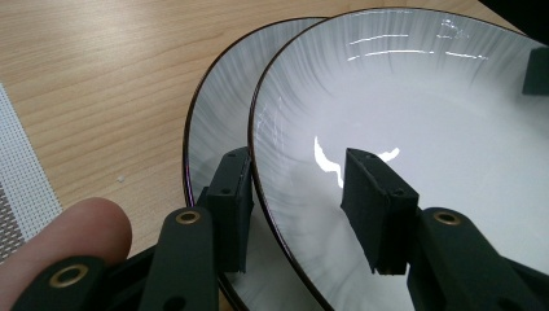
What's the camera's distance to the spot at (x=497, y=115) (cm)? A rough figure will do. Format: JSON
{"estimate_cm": 18}
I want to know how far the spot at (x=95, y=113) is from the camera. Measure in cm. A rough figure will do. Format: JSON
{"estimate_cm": 14}
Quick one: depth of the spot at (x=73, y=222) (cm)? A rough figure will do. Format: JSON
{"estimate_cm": 6}
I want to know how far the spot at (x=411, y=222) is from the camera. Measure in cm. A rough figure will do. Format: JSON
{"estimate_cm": 7}
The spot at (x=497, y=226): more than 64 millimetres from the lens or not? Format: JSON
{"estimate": true}
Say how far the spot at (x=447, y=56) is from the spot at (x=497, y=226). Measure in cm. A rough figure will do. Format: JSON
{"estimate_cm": 11}
